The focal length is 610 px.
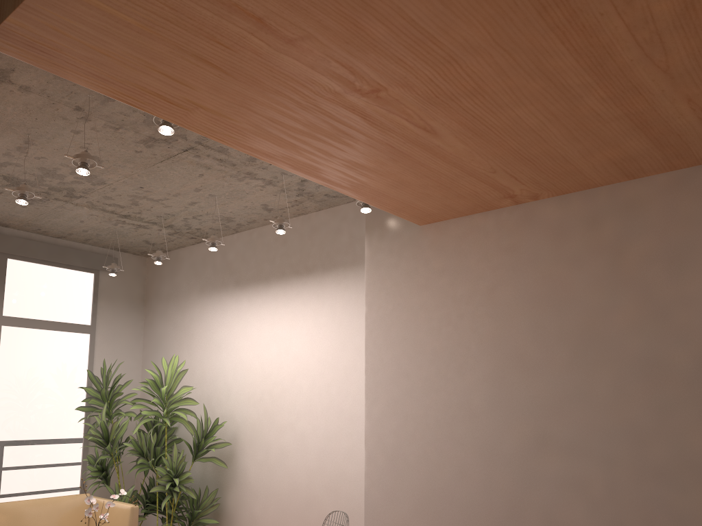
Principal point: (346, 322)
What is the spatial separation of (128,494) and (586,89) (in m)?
5.49

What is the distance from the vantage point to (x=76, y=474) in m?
6.50

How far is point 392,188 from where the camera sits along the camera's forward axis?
3.25 metres

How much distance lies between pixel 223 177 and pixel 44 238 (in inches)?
111

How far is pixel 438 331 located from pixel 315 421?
1944 millimetres

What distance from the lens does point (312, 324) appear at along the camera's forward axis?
5445mm

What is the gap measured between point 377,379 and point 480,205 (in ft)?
4.28

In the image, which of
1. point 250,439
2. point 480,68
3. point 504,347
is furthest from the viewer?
point 250,439

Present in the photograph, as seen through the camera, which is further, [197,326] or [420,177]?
[197,326]

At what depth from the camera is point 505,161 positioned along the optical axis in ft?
9.44

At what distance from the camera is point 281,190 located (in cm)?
463

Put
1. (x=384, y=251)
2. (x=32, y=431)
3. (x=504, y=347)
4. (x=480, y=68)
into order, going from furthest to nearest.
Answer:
(x=32, y=431)
(x=384, y=251)
(x=504, y=347)
(x=480, y=68)

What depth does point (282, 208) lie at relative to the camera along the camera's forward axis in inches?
216

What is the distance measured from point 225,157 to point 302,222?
1.42m

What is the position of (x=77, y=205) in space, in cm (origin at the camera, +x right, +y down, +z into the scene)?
(-242, -105, 544)

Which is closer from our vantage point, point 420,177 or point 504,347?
point 420,177

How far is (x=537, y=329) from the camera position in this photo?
131 inches

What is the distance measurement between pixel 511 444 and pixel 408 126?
1839 millimetres

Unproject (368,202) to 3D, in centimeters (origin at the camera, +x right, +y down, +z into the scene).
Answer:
(13, -69, 348)

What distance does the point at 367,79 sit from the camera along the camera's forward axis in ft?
7.10

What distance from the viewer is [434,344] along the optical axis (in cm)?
376

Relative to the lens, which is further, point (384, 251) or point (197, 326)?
point (197, 326)

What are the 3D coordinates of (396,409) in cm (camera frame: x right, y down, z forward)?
(32, 56, 389)
